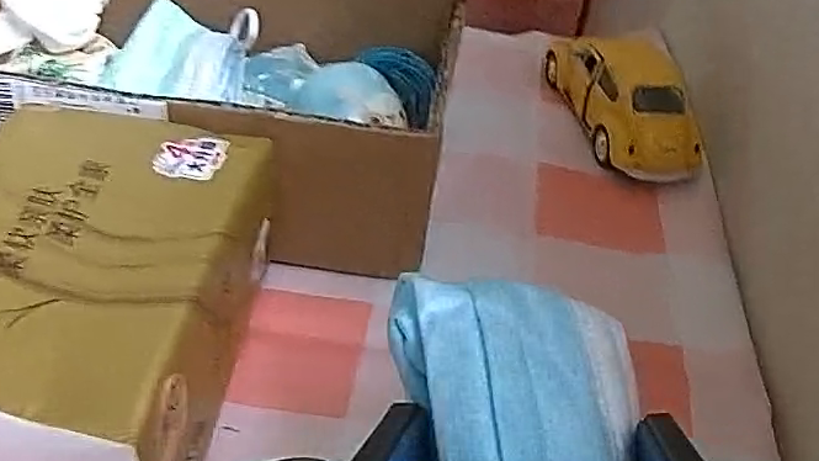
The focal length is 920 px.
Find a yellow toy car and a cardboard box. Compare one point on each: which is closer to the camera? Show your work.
Yellow toy car: at (623, 88), depth ~ 41.4 cm
Cardboard box: at (356, 187), depth ~ 30.3 cm
Compare the depths: 30.3 < 41.4
Answer: cardboard box
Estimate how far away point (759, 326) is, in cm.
33.9
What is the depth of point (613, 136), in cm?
41.1
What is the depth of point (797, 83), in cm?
34.3
